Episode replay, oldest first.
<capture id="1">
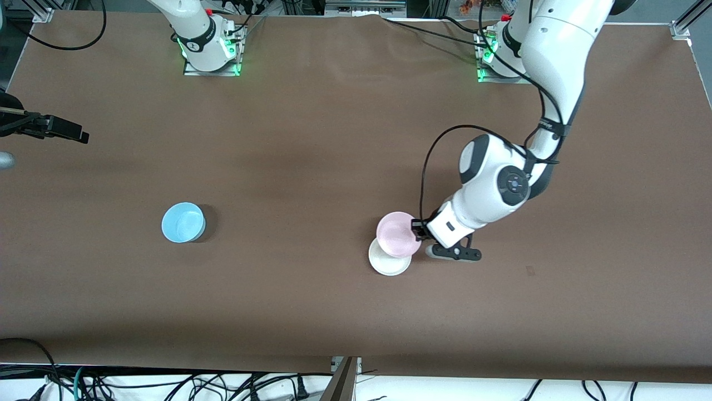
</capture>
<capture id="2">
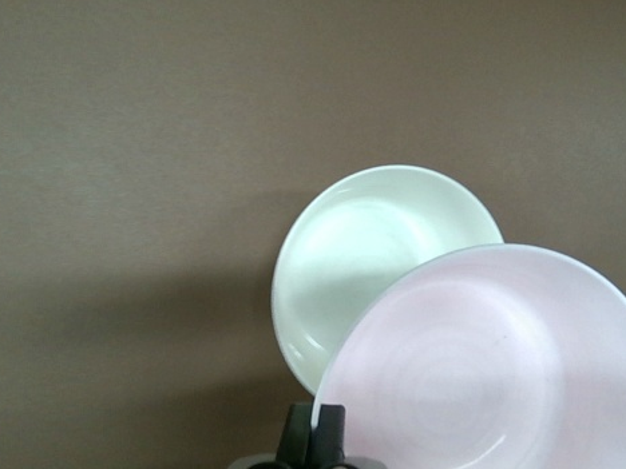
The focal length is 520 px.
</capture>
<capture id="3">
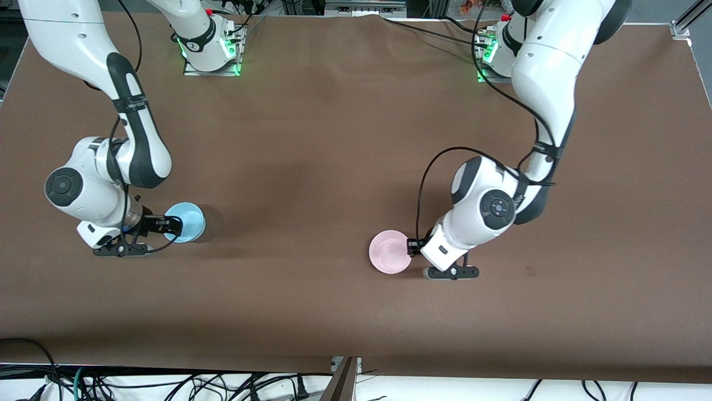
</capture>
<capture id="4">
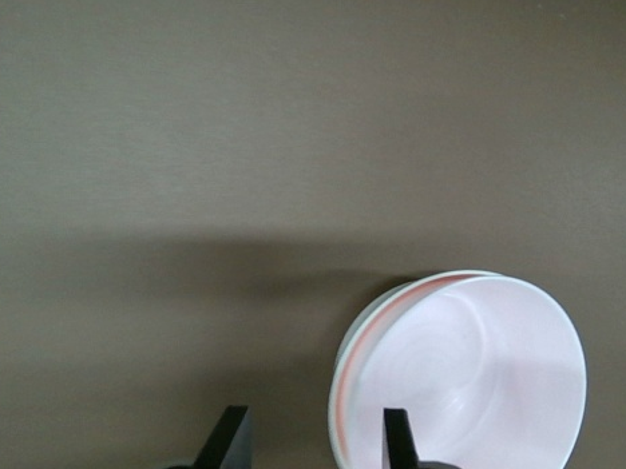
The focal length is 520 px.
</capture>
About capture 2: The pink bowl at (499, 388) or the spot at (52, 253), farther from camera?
spot at (52, 253)

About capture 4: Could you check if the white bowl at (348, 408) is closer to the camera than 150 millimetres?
nope

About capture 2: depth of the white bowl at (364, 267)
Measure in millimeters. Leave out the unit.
273

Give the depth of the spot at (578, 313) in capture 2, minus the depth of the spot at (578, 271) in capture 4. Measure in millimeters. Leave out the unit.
-112

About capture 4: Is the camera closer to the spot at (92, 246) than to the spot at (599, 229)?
yep

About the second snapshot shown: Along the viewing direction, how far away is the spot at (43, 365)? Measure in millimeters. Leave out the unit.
244

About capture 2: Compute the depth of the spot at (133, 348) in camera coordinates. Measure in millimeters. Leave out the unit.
253

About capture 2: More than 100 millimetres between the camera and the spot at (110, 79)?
yep

